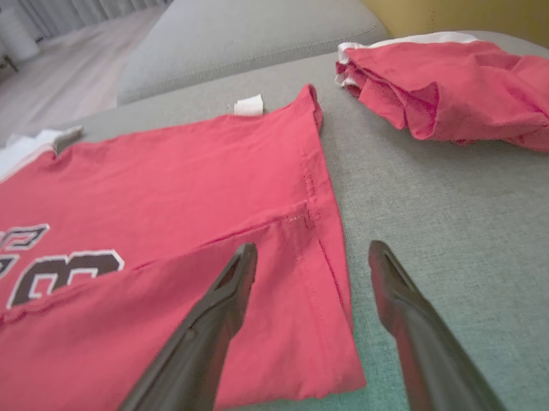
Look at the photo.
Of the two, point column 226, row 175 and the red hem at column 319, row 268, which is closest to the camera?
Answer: The red hem at column 319, row 268.
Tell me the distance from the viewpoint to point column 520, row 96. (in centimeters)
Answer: Approx. 17.2 cm.
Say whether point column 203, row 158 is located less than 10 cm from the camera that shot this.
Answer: No.
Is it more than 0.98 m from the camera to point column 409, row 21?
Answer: No.
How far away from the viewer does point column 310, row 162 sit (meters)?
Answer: Approx. 0.194 m.
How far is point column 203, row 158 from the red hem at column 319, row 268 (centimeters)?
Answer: Approx. 14.4 cm.
